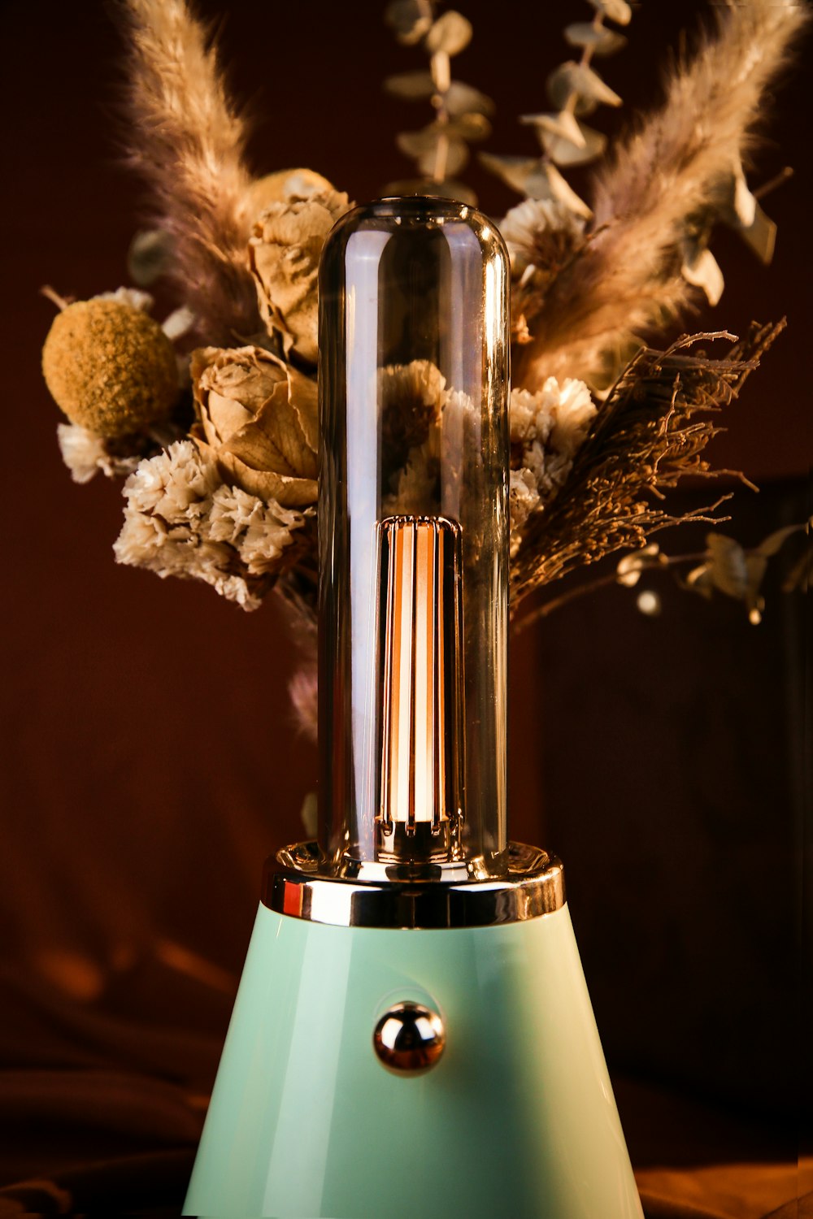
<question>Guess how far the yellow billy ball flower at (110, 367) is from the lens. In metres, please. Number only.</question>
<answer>0.453</answer>
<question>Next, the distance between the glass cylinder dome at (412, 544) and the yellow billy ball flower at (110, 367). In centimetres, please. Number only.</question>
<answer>9.8</answer>
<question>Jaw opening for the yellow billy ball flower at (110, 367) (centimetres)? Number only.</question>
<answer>3.1</answer>
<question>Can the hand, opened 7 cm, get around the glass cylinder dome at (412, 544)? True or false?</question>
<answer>True.</answer>
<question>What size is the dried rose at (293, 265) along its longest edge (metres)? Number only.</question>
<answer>0.037</answer>
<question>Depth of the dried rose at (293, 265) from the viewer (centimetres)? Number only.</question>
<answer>45.0</answer>
